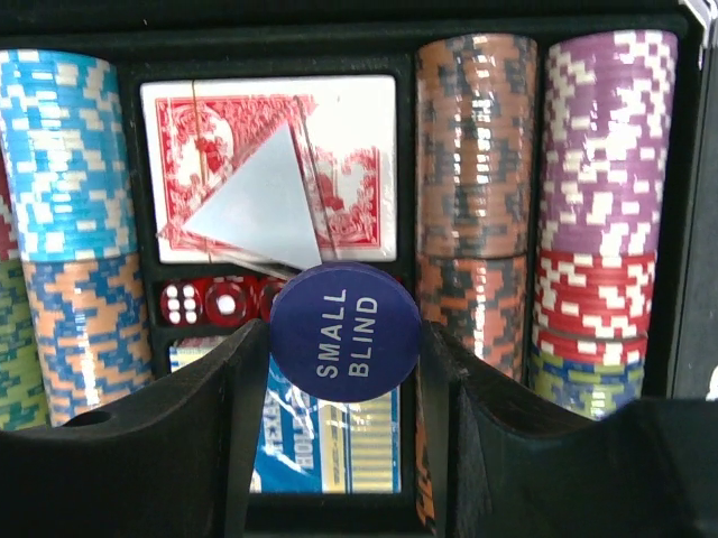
Input: What's the distance to the blue round button located at column 346, row 319 from the camera position?
Output: 5.7 in
Input: Is the red card deck located at column 342, row 136 nearer to the point the photo was taken from than the point at column 609, row 111?
Output: No
Input: Looking at this photo, what's the depth of the point at column 267, row 451?
Output: 7.8 in
Input: does the point at column 401, row 226 exceed 4.8 in in distance from the camera
Output: Yes
Input: What's the depth of the point at column 329, row 507 in this frame?
Output: 7.9 in
